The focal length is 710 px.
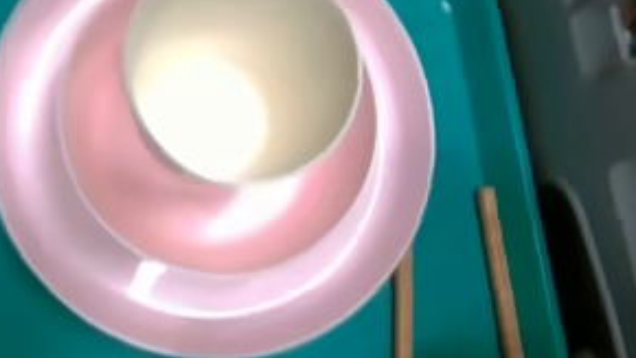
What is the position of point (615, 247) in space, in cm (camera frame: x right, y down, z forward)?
(11.8, 2.6, 30.8)

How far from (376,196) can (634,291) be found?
0.348ft

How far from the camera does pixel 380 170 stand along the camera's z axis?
0.309 m

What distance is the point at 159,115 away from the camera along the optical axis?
8.24 inches

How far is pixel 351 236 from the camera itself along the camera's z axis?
299mm

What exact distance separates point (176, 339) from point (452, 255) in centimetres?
13.2

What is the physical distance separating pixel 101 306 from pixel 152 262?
25mm

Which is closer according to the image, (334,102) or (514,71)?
(334,102)

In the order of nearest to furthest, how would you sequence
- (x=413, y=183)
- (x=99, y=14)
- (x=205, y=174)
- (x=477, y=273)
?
(x=205, y=174)
(x=99, y=14)
(x=413, y=183)
(x=477, y=273)

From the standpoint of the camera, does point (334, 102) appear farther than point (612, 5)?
No

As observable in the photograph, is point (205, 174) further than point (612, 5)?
No

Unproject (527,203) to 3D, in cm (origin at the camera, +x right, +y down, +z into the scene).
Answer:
(9.2, 1.0, 33.5)

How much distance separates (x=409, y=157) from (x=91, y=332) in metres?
0.151

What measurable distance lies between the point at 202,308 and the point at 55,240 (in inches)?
2.46

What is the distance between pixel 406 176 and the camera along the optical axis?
0.310 m

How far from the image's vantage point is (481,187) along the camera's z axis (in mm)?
342

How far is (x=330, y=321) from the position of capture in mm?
290

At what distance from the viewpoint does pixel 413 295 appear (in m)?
0.325

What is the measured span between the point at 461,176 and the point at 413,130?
1.62 inches

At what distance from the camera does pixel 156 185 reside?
28.7 centimetres

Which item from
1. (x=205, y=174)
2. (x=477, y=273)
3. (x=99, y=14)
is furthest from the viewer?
(x=477, y=273)

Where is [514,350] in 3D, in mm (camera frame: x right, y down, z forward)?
(84, 74, 333)

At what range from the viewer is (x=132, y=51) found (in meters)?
0.206
